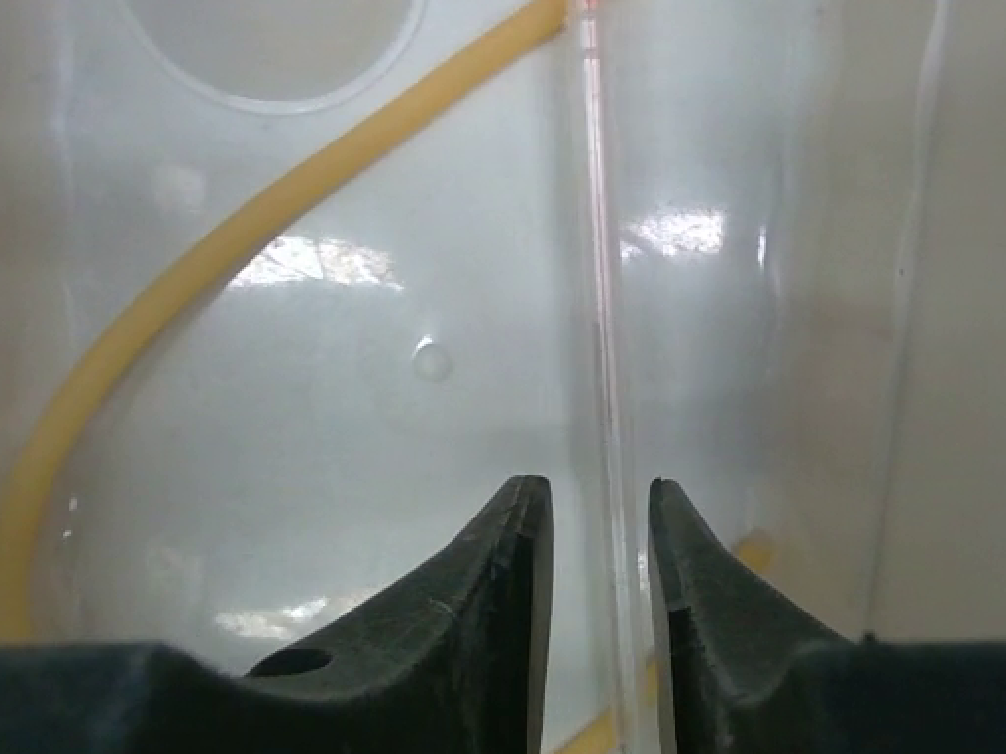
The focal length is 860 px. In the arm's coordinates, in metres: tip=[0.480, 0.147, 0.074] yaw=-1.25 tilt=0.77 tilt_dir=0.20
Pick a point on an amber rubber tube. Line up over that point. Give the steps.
Amber rubber tube: at (294, 194)
Where the gripper would land: (581, 446)
Offset right in the image: about -0.060 m
Offset up in the image: about 0.057 m
Image right, in the arm's axes = (cos(yaw), sin(yaw)) = (cos(-1.25), sin(-1.25)) = (0.315, -0.949)
Image up, in the arm's axes = (-sin(yaw), cos(yaw)) = (0.949, 0.315)
Move = offset right * image right + offset up * image up = -0.060 * (0.315, -0.949) + 0.057 * (0.949, 0.315) = (0.035, 0.075) m
Target = tip + move = (0.480, 0.147) + (0.035, 0.075) = (0.515, 0.222) m
Distance to move = sqrt(0.035^2 + 0.075^2) = 0.083 m
Lined up before the move (within 0.02 m)? 0.083 >= 0.02, so no
